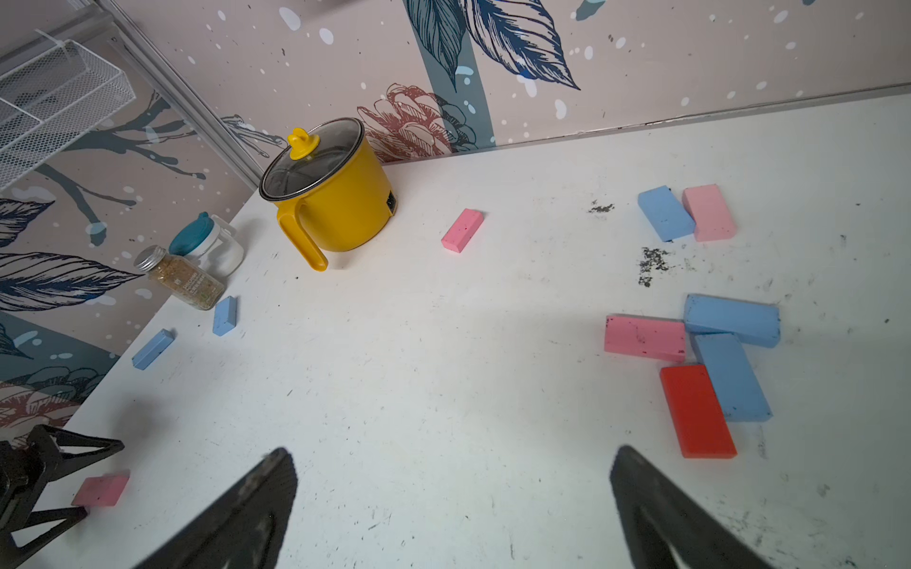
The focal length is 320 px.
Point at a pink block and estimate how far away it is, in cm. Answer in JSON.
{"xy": [634, 336], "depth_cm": 28.0}
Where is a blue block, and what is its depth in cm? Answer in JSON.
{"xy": [713, 315], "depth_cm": 26.8}
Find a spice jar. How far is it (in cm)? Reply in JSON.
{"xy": [194, 287], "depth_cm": 52.9}
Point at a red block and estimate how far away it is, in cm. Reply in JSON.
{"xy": [703, 435], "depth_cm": 22.8}
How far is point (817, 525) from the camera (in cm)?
19.7
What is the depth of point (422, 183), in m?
0.55
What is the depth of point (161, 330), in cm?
54.6
